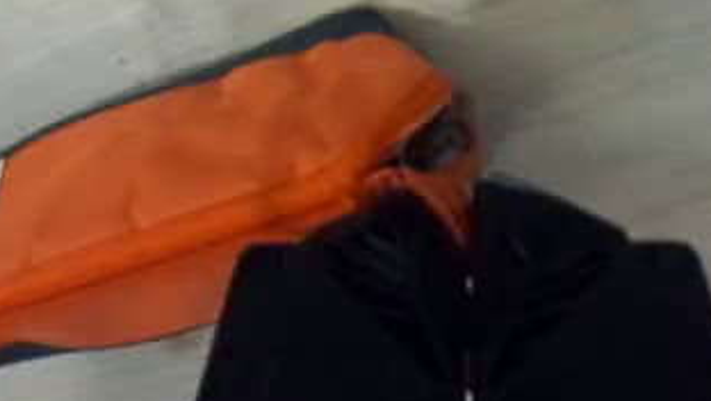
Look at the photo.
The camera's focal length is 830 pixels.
What's the distance to point (338, 3) from the camera position?
A. 161 mm
B. 296 mm
=> B.
What's the distance to point (497, 87) from the camera position?
A. 517 mm
B. 290 mm
C. 919 mm
D. 163 mm
=> B.
What's the distance to point (527, 21) from the camera position?
A. 137 mm
B. 67 mm
C. 281 mm
=> C.
What's the distance to point (153, 190) from the camera position?
A. 250 mm
B. 154 mm
C. 407 mm
=> A.
